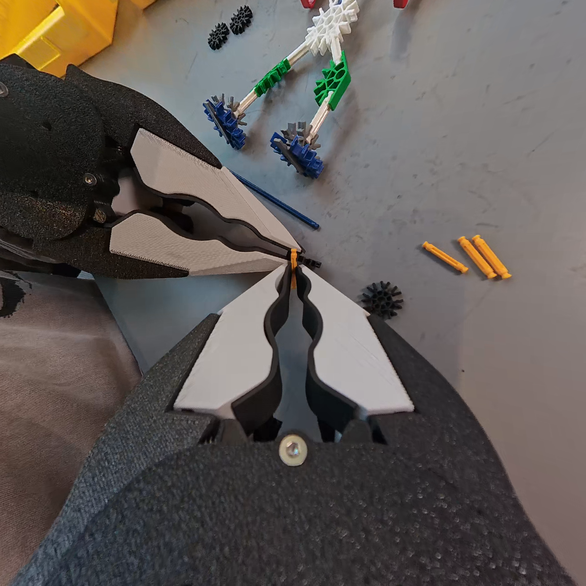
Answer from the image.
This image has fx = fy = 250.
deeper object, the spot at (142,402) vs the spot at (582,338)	spot at (582,338)
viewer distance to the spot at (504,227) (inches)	5
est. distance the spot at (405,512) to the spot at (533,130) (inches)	7
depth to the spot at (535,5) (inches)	5
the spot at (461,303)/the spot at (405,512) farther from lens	spot at (461,303)
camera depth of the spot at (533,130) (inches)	5
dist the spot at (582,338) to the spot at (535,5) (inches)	7
